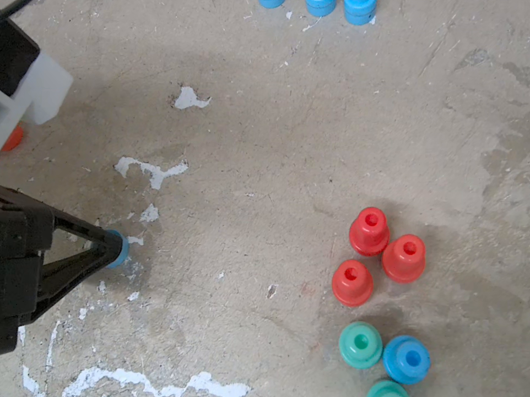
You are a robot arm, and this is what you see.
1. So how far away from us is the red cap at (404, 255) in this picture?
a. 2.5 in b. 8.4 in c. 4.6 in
b
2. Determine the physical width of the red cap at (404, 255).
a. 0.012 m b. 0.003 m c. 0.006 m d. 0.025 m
d
